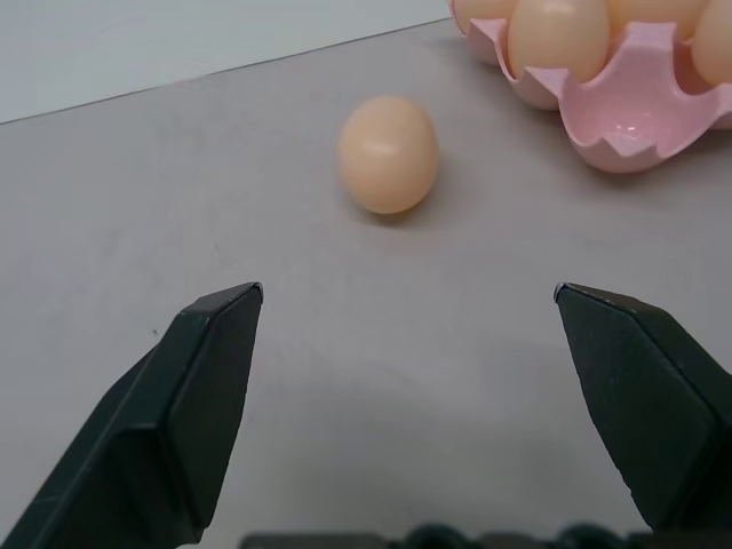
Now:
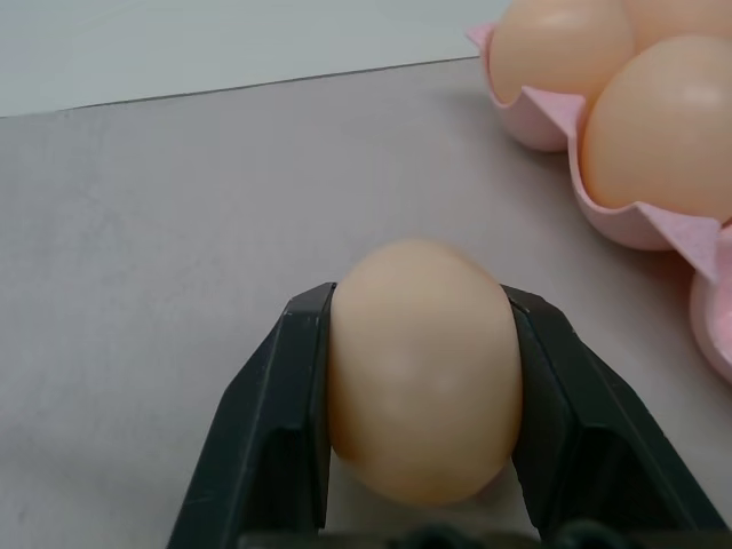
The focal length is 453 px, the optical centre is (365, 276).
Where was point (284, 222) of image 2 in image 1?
[334, 119]
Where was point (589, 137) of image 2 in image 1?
[506, 41]
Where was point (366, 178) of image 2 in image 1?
[383, 93]
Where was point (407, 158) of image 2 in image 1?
[409, 79]
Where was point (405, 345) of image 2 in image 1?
[391, 127]
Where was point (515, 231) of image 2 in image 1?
[475, 110]
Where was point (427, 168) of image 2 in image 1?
[422, 83]
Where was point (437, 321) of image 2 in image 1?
[405, 116]
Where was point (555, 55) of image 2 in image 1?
out of view
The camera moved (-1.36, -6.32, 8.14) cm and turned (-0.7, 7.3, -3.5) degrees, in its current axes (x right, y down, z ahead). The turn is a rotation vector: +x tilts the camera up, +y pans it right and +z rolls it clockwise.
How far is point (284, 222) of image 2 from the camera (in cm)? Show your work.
Same point in image 1: (334, 119)
Lens distortion: small
Corrected for the turn = (334, 119) rotated by (0.7, -7.3, 3.5) degrees = (285, 107)
Shift in y = 107 - 222 = -115 px
Pixels from centre = 107 - 276 = -169 px
Depth = (focal length * move down - pixels from centre * move ahead) / shift = (453 * (-6.32) - (-169) * 8.14) / (-115) = (-2862.96 - (-1375.66)) / (-115) = -1487.3 / (-115) = 12.9 cm
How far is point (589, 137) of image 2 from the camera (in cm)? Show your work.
Same point in image 1: (506, 41)
Lens distortion: small
Corrected for the turn = (506, 41) rotated by (0.7, -7.3, 3.5) degrees = (459, 49)
Shift in x = 459 - 589 = -130 px
Pixels from centre = 459 - 365 = 94 px
Depth = (focal length * move right - pixels from centre * move ahead) / shift = (453 * (-1.36) - 94 * 8.14) / (-130) = (-616.08 - 765.16) / (-130) = -1381.24 / (-130) = 10.6 cm
